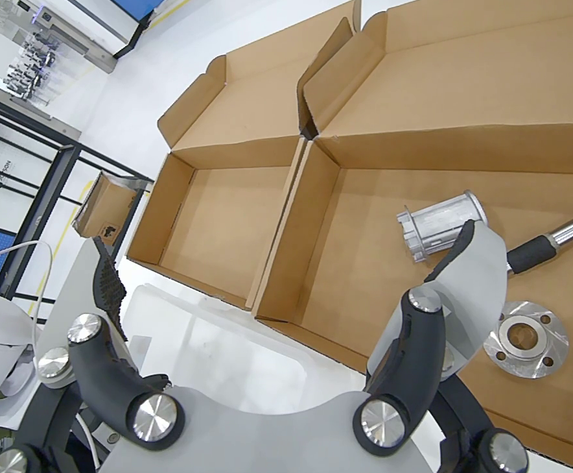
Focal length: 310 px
(1) Guess how far the spot at pixel (119, 147) is from the lens. I need it in m.
Solution: ~2.751 m
(2) Roughly how far is the spot at pixel (562, 451) from the spot at pixel (119, 147) in the actual scene in m?
Solution: ~3.232 m
(3) For the log: distance between the spot at pixel (387, 309) and the spot at pixel (354, 61) in m?
Solution: ~0.313 m
(4) Please tell me the depth of the spot at pixel (96, 58) as seen from the camera. I need it in m.
Solution: ~3.595 m
(5) Estimate the distance between the camera and the spot at pixel (562, 451). I need it in m.
Solution: ~0.189 m
(6) i need the depth for the spot at pixel (216, 185)
I need it in m.
Solution: ~0.553 m
(7) Of the spot at pixel (557, 409) and the spot at pixel (387, 309), which one is farther from the camera?
Solution: the spot at pixel (387, 309)
